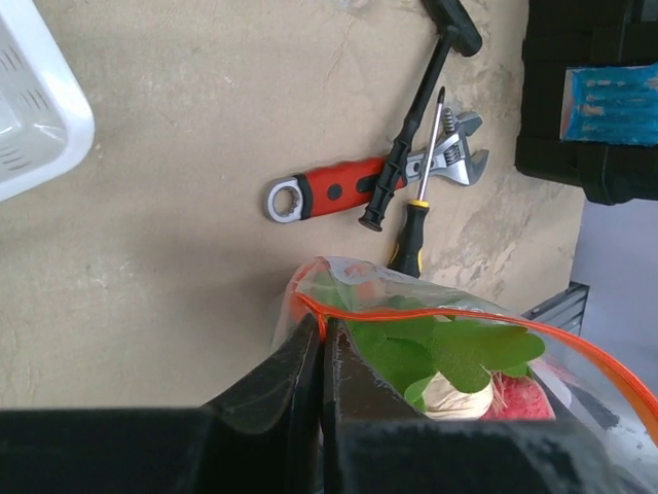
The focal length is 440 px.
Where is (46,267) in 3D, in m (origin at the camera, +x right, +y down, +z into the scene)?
(-0.151, 0.011, 0.243)

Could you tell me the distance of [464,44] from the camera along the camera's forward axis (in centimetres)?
37.8

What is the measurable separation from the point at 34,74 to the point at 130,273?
14.1 cm

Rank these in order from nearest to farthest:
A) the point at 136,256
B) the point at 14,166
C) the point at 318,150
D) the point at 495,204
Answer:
the point at 14,166, the point at 136,256, the point at 318,150, the point at 495,204

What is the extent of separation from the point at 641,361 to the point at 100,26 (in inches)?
33.17

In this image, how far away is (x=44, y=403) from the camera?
0.853 ft

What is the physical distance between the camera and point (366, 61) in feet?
1.110

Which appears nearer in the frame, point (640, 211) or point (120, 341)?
point (120, 341)

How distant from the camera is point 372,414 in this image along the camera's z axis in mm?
72

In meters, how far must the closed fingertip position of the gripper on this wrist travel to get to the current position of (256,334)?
0.205

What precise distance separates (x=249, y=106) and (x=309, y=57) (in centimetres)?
5.8

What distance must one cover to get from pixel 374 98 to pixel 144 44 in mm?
175

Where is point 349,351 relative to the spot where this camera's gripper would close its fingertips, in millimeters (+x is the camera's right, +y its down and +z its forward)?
(6, 0, -42)

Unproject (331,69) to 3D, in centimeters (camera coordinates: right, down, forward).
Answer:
(0.2, -12.8, 32.1)

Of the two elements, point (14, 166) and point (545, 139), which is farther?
point (545, 139)

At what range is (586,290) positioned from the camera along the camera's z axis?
2.450 feet

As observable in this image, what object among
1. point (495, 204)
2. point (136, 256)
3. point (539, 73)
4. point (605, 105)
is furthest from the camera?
point (495, 204)

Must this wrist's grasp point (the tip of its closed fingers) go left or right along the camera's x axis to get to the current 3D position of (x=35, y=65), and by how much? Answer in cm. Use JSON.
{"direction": "left", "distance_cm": 9.7}

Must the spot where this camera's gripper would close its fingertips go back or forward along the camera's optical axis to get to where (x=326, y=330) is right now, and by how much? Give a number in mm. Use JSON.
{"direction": "back", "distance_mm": 24}

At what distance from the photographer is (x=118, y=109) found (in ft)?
0.802

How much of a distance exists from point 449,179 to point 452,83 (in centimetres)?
9.0

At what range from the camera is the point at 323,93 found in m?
0.322

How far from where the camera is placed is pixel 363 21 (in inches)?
12.89

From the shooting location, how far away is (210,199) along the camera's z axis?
290mm

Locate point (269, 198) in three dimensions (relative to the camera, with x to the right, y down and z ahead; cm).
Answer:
(-4.0, -3.3, 30.7)

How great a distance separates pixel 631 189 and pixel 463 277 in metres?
0.187

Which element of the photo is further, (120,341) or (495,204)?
(495,204)
